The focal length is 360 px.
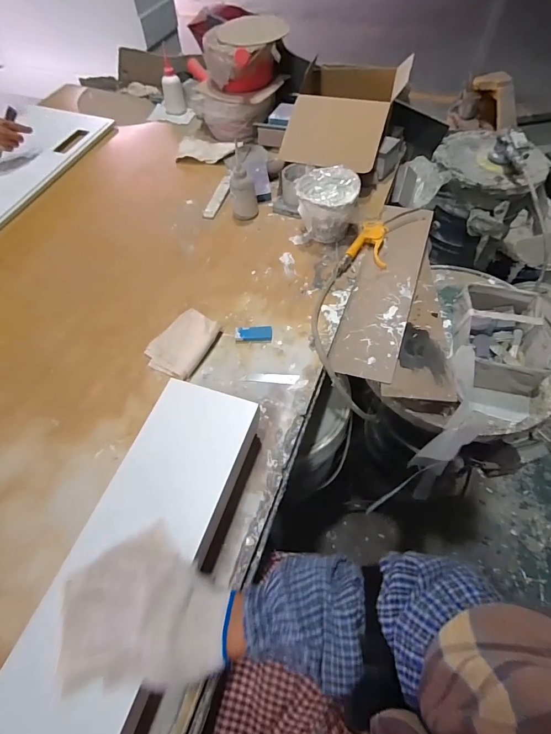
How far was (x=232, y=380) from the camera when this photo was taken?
647 millimetres

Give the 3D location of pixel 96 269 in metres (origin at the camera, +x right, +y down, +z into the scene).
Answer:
(-0.392, -0.215, 0.797)

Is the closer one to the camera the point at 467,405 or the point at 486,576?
the point at 467,405

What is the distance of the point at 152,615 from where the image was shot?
349 millimetres

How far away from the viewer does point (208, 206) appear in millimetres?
929

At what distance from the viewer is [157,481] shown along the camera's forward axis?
0.472m

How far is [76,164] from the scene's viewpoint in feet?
3.711

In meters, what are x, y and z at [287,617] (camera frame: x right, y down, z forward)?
(0.011, 0.223, 0.323)

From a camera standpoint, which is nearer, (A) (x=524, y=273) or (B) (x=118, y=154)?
(B) (x=118, y=154)

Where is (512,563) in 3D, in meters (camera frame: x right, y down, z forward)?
(0.774, 0.643, 1.186)

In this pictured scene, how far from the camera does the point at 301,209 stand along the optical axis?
77.4 cm

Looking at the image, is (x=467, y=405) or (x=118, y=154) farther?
(x=118, y=154)

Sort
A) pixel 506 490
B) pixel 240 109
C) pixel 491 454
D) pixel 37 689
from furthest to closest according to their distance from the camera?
pixel 506 490 → pixel 240 109 → pixel 491 454 → pixel 37 689

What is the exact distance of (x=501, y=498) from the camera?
128.7cm

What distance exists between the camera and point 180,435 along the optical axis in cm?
49.9

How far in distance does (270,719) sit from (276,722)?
0.41 inches

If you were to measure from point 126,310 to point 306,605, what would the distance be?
2.081 ft

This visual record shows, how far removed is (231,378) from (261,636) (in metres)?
0.395

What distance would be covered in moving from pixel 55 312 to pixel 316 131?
0.749 metres

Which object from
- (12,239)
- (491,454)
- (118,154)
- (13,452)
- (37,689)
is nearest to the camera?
(37,689)

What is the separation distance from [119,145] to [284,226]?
69.2 centimetres

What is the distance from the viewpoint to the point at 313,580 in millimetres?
341

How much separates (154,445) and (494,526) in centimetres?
125.9
